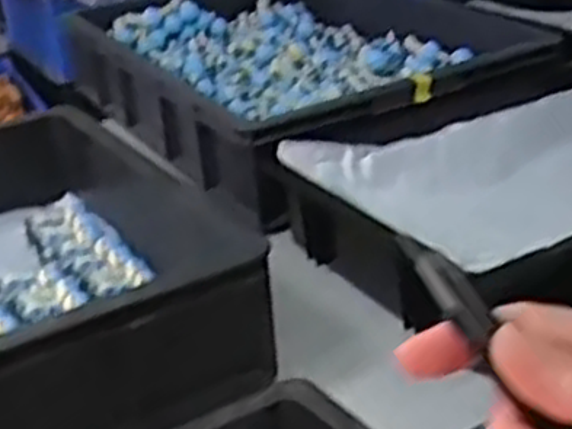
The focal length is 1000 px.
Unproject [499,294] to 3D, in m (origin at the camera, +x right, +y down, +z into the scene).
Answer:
(0.155, 0.058, 0.736)

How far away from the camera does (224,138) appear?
3.210 ft

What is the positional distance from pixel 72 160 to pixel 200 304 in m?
0.346

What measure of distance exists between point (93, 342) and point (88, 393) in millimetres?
36

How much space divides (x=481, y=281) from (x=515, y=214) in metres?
0.197

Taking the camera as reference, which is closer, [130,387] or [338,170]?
[130,387]

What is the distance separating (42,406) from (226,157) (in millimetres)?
381

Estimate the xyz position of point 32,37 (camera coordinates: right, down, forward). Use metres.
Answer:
(-0.617, -0.433, 2.409)

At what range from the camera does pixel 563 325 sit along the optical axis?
33.2 centimetres

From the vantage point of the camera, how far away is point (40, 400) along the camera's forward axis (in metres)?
0.685

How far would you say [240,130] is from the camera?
962mm

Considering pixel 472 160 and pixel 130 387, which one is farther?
pixel 472 160

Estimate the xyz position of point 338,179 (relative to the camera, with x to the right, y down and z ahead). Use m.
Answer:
(0.048, -0.033, 0.935)

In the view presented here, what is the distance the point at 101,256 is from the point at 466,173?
354 mm

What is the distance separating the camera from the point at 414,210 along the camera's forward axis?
0.930m

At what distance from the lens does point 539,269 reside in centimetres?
71.3

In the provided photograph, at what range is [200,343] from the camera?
707 mm

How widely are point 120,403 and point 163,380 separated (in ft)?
0.111

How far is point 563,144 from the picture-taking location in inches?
39.44

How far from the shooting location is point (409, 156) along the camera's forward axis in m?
0.960

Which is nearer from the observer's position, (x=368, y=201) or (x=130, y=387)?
(x=130, y=387)
